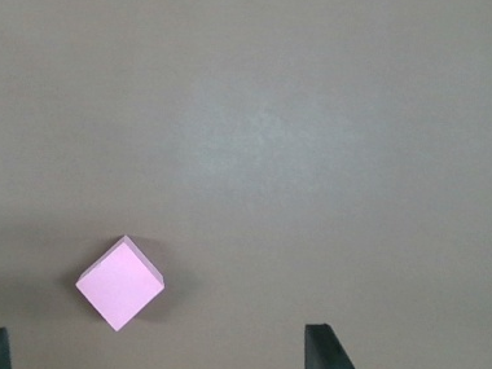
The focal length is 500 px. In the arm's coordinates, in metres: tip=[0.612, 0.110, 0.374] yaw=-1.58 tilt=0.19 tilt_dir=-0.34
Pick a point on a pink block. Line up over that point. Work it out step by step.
Pink block: at (121, 282)
Where the gripper would land: (158, 227)
Gap right in the picture: about -0.036 m
Gap up in the picture: about -0.046 m
Picture right, in the arm's axes = (cos(yaw), sin(yaw)) = (cos(-1.58), sin(-1.58)) = (-0.009, -1.000)
Picture up, in the arm's axes = (-sin(yaw), cos(yaw)) = (1.000, -0.009)
Move = gap right * picture right + gap up * picture up = -0.036 * (-0.009, -1.000) + (-0.046) * (1.000, -0.009) = (-0.046, 0.036) m
New position = tip + move = (0.612, 0.110) + (-0.046, 0.036) = (0.566, 0.146) m
Length of the move = sqrt((-0.046)^2 + 0.036^2) = 0.058 m
Lined up already (within 0.02 m)? 0.058 >= 0.02, so no
